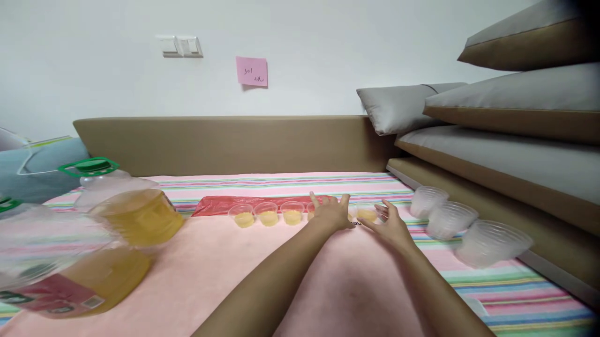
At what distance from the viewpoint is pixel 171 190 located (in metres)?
0.625

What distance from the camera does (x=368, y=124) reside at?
729 millimetres

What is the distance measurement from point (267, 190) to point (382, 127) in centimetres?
54.8

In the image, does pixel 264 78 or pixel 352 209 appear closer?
pixel 352 209

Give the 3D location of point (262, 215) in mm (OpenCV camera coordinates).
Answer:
(-97, 190, 464)

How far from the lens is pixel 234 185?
650 millimetres

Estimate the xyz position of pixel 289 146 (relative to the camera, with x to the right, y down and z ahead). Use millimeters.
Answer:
(-24, -159, 775)

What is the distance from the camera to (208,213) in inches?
19.51

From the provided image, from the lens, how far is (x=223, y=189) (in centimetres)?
62.3

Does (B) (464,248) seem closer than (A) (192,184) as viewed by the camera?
Yes

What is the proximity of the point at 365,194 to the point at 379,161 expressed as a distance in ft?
1.072

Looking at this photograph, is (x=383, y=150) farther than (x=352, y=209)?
Yes

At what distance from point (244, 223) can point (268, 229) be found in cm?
7.4

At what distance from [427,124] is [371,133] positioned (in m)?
0.225

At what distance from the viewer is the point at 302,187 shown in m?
0.624

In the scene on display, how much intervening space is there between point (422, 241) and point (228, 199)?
0.612 meters

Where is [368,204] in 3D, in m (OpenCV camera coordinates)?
(0.223, 0.140, 0.451)

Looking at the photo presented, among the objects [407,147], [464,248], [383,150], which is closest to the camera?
[464,248]

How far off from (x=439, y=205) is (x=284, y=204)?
0.408 metres

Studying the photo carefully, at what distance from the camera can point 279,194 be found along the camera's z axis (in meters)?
0.585

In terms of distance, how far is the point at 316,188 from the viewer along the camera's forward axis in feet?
2.052

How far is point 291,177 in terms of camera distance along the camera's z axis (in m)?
0.699

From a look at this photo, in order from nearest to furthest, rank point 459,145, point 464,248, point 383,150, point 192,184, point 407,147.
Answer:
point 464,248 < point 459,145 < point 407,147 < point 192,184 < point 383,150
